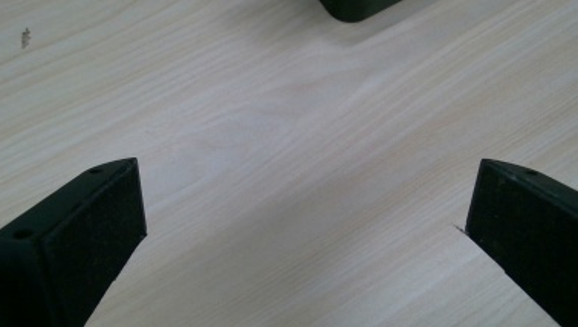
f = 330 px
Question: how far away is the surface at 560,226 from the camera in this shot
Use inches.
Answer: About 2.7 inches.

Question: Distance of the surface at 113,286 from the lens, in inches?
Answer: About 7.3 inches.

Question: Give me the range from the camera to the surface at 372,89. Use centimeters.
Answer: About 22.2 centimeters.

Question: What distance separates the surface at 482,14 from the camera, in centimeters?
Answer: About 23.9 centimeters.

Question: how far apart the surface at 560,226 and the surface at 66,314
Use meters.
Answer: About 0.100 meters.

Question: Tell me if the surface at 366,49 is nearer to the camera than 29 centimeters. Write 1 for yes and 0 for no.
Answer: 1

